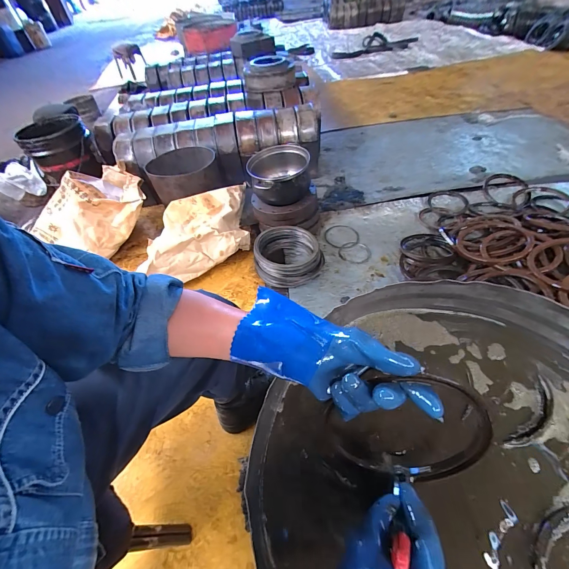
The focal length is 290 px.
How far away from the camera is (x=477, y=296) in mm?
511

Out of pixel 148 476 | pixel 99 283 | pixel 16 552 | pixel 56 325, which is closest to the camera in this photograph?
pixel 16 552

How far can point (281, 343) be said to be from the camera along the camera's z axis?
328mm

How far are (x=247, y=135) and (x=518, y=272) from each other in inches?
47.59

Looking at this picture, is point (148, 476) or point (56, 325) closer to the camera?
point (56, 325)

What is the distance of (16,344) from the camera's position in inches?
8.45

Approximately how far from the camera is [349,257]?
1.05 meters

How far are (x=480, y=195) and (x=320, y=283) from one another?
838 millimetres

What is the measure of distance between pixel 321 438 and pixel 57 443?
32.1 cm

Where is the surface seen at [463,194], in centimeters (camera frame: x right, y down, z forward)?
(74.5, -37.4, 122.2)

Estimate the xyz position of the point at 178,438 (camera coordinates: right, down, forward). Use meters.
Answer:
(-0.265, 0.387, 0.736)

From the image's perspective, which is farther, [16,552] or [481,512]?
[481,512]

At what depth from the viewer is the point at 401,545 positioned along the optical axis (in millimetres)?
237

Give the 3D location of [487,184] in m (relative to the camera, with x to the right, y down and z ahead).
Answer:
(0.911, -0.451, 1.318)

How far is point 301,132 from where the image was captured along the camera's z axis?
1.38m

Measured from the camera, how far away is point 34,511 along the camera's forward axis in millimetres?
201

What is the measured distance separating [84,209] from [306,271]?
0.90m

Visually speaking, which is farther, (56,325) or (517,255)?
(517,255)

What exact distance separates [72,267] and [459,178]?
64.23 inches

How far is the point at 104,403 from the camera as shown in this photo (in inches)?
15.09

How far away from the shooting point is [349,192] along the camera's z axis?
127.9 cm

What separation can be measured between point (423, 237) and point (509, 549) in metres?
0.90

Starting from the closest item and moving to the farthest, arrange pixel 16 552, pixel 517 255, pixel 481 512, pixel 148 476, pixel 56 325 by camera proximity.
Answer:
pixel 16 552 → pixel 56 325 → pixel 481 512 → pixel 148 476 → pixel 517 255
